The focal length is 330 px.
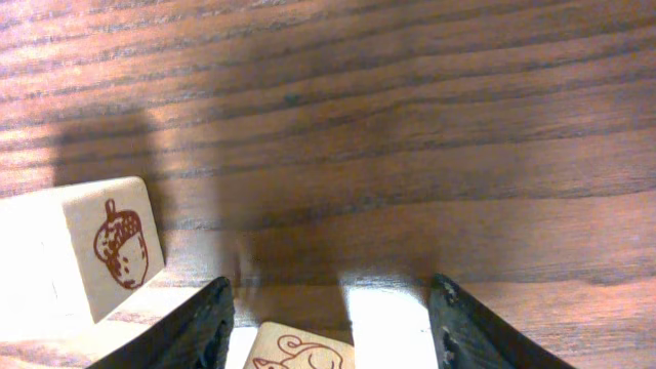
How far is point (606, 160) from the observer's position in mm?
87

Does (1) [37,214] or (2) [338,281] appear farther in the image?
(2) [338,281]

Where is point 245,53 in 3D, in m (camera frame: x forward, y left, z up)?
(0.087, 0.021, 0.034)

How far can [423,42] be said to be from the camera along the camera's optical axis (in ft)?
0.28

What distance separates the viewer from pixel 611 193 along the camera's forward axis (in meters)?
0.09

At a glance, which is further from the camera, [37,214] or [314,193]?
[314,193]

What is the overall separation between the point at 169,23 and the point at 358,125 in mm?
57

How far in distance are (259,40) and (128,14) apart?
36mm

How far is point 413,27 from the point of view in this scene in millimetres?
84

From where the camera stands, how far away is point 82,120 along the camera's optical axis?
0.09 metres

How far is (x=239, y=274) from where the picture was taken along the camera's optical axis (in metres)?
0.10

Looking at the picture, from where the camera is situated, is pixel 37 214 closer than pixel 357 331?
Yes

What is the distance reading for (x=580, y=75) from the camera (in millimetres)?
84

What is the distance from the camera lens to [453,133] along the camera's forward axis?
0.09 meters

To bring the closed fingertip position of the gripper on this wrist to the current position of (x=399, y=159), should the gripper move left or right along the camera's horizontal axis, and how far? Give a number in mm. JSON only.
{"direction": "right", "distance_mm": 20}

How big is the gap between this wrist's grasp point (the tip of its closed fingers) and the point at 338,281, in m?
0.008

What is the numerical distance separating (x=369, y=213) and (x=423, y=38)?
48 mm

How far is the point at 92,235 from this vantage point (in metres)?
0.07

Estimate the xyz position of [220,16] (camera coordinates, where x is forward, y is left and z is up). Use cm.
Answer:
(8.6, 2.7, 4.3)

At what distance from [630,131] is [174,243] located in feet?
0.42

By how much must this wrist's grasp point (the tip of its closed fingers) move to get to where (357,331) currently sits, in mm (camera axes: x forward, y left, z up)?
(5, -10, -10)

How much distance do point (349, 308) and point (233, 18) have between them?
8.7cm

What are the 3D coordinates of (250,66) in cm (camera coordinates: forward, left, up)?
(8.8, 2.0, 3.1)

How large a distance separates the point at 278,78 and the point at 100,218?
0.180 feet
